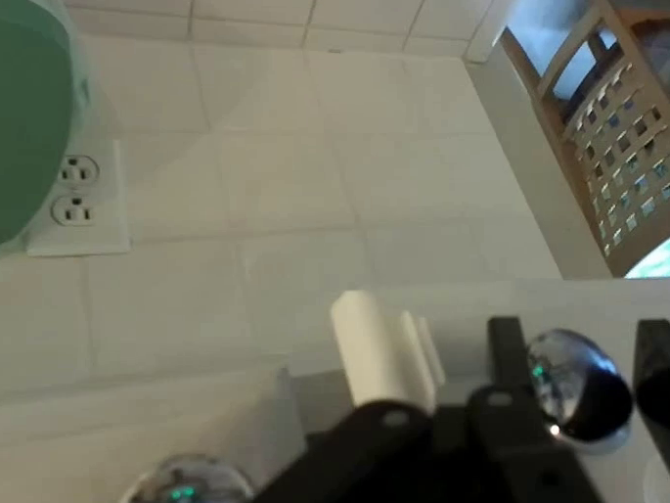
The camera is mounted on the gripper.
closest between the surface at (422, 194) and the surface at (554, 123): the surface at (422, 194)
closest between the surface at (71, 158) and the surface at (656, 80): the surface at (71, 158)
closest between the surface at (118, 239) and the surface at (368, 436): the surface at (368, 436)
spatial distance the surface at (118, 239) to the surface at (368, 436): 47.4cm
